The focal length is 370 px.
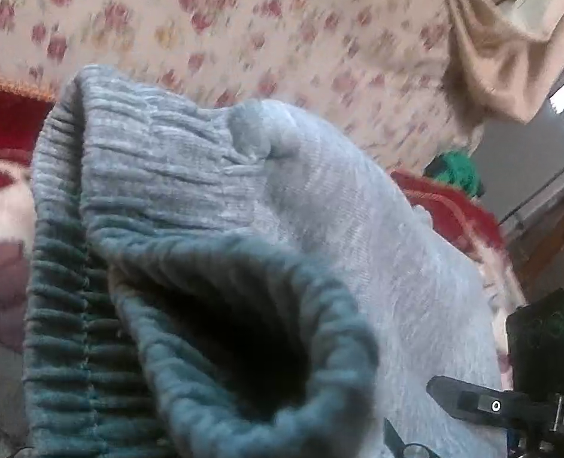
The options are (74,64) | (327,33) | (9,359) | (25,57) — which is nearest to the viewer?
(9,359)

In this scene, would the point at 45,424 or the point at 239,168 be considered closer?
the point at 45,424

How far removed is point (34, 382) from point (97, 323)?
21mm

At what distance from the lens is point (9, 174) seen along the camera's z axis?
0.215 m

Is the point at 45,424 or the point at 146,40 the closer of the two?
the point at 45,424

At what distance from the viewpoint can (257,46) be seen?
0.405 meters

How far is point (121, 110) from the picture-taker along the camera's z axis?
0.074 m

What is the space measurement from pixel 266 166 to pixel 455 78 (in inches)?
28.95

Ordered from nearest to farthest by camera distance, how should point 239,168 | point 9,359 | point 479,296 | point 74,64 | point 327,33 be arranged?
point 239,168 < point 9,359 < point 479,296 < point 74,64 < point 327,33

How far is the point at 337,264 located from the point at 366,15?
0.529 m

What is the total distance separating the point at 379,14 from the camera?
49.7cm

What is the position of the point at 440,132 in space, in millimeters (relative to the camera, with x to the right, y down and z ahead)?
(337, -210, 710)

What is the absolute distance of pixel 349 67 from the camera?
531 millimetres

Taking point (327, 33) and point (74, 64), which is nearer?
point (74, 64)

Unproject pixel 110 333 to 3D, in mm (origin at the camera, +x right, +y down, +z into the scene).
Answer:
(-39, 23, 75)

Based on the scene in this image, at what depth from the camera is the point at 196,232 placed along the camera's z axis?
8.0cm

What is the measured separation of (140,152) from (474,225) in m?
0.748

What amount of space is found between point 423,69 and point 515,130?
626 mm

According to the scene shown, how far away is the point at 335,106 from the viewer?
516 mm

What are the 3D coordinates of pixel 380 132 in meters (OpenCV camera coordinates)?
(0.167, -0.163, 0.591)

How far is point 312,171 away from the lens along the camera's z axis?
0.098 meters

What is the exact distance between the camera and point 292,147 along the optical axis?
0.311ft

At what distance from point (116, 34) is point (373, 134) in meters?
0.414
